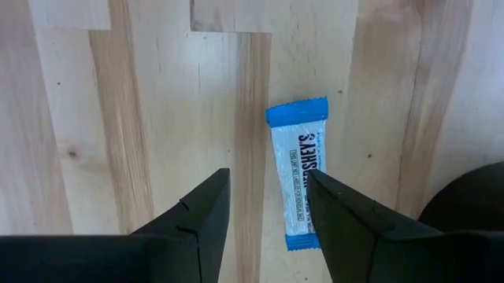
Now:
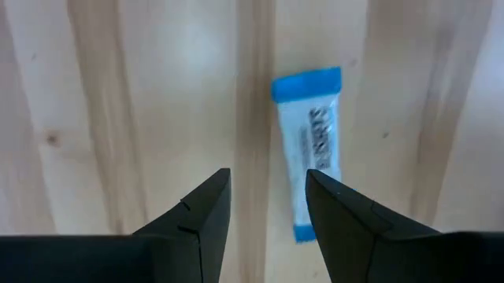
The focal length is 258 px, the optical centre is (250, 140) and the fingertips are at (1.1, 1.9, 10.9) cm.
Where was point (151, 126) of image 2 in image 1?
[159, 143]
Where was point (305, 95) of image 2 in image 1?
[295, 121]
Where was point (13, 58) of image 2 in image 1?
[41, 84]
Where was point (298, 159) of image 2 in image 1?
[289, 175]
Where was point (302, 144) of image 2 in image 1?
[292, 163]
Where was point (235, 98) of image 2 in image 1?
[234, 121]
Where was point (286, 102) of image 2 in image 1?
[279, 126]
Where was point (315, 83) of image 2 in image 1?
[304, 111]
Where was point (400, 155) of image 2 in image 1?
[383, 175]
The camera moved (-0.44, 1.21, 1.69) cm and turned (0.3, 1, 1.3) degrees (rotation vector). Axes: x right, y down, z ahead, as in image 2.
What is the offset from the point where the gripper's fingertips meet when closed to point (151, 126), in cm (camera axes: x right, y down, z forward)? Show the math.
Same point in image 1: (159, 143)
Lens distortion: small
Without the rotation = (159, 143) rotated by (-0.3, -1, -1.3) degrees = (154, 147)
Parallax in y = 147 - 126 = 21 px
Pixels from centre = 147 - 140 = 7 px
Depth = (focal length * move down - pixels from centre * move ahead) / parallax = (258 * 1.21 - 7 * 1.69) / 21 = (312.18 - 11.83) / 21 = 300.35 / 21 = 14.3 cm
Right of the camera = (x - centre x) * depth / focal length = (151 - 250) * 14.3 / 258 = -5.5 cm
Down from the camera = (y - centre y) * depth / focal length = (126 - 140) * 14.3 / 258 = -0.8 cm
Offset = (right, down, depth) - fingertips = (-5.5, -0.8, 14.3) - (1.1, 1.9, 10.9) = (-6.6, -2.7, 3.4) cm
Between the fingers? no
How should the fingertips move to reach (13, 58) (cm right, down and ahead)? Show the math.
Same point in image 1: (41, 84)
Lens distortion: small
Without the rotation = (41, 84) rotated by (-0.3, -1, -1.3) degrees = (32, 89)
Parallax in y = 89 - 58 = 31 px
Pixels from centre = 89 - 140 = -51 px
Depth = (focal length * move down - pixels from centre * move ahead) / parallax = (258 * 1.21 - (-51) * 1.69) / 31 = (312.18 - (-86.19)) / 31 = 398.37 / 31 = 12.9 cm
Right of the camera = (x - centre x) * depth / focal length = (13 - 250) * 12.9 / 258 = -11.9 cm
Down from the camera = (y - centre y) * depth / focal length = (58 - 140) * 12.9 / 258 = -4.1 cm
Offset = (right, down, depth) - fingertips = (-11.9, -4.1, 12.9) - (1.1, 1.9, 10.9) = (-13.0, -6.0, 2.0) cm
Between the fingers? no
